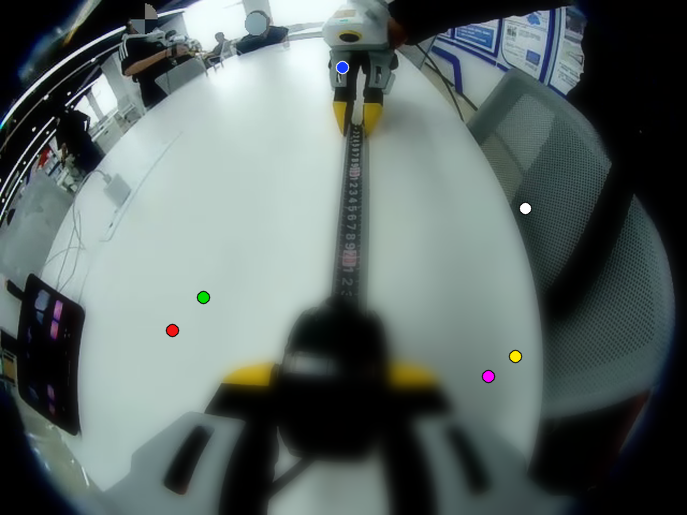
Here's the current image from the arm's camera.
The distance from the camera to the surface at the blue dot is 22.0 centimetres.
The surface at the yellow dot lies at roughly 14.6 centimetres from the camera.
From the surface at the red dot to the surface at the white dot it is 46.2 centimetres.
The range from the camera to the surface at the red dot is 16.9 centimetres.
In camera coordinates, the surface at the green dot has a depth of 18.5 centimetres.
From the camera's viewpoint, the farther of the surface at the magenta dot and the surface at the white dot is the surface at the white dot.
